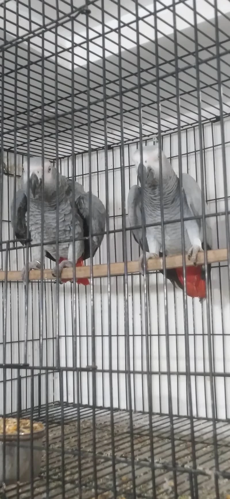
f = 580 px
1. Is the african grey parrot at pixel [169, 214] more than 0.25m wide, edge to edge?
No.
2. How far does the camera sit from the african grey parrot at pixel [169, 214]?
About 1.045m from the camera.
